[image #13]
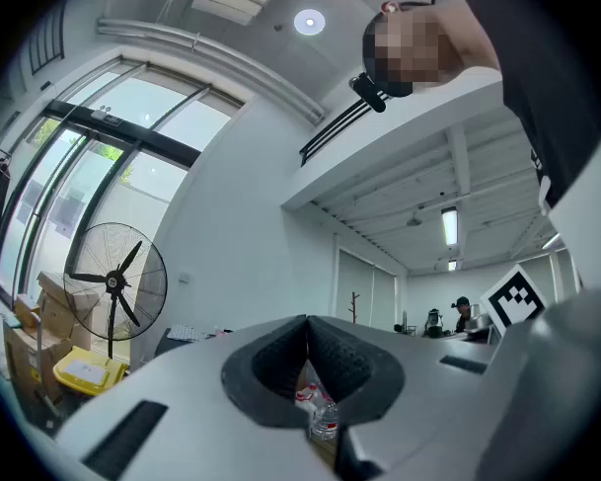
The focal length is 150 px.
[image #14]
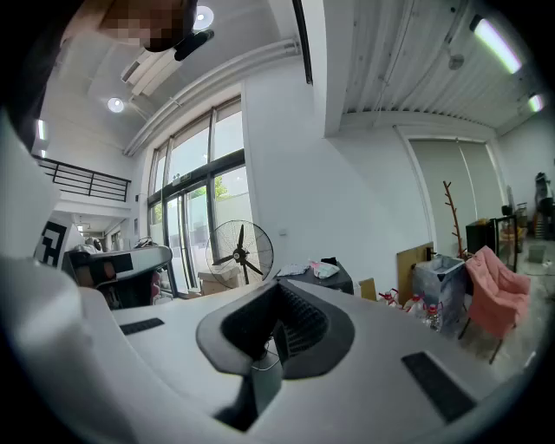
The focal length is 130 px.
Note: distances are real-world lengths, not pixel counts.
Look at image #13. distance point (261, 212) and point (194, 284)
1.30 m

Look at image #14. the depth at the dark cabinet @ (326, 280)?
0.97 m

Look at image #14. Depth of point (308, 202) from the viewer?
1.91 m

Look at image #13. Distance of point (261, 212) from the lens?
2.16 m

